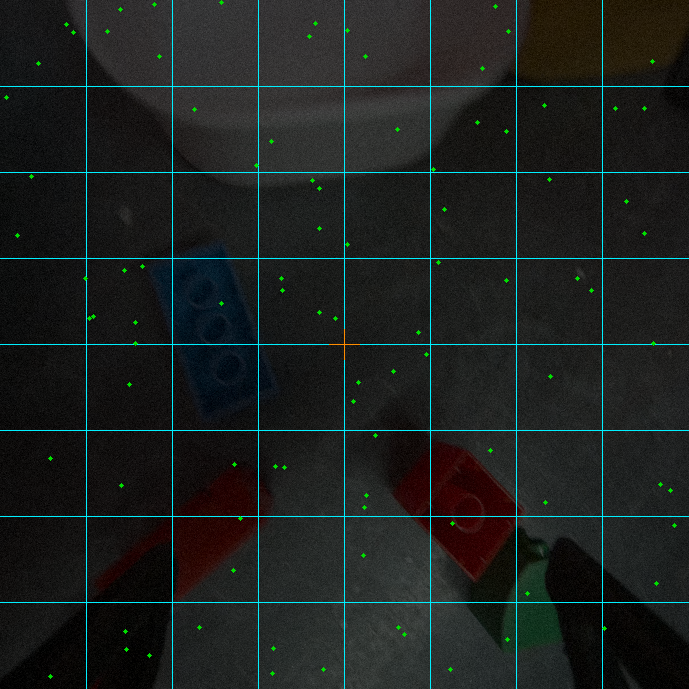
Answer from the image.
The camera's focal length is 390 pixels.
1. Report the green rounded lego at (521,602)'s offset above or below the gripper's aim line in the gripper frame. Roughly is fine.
In the gripper frame, the vertical correction needed to align with the green rounded lego at (521,602) is 7 cm down.
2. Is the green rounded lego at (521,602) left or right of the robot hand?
The side of the gripper that the green rounded lego at (521,602) is on is the right.
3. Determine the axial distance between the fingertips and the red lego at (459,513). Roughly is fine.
Moving straight along its axis, the tool tip reaches the level of the red lego at (459,513) after 4 cm.
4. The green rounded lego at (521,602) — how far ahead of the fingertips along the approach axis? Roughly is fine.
The axial distance from the jaws to the green rounded lego at (521,602) is 3 cm.
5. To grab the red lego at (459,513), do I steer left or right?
The side of the gripper that the red lego at (459,513) is on is the right.
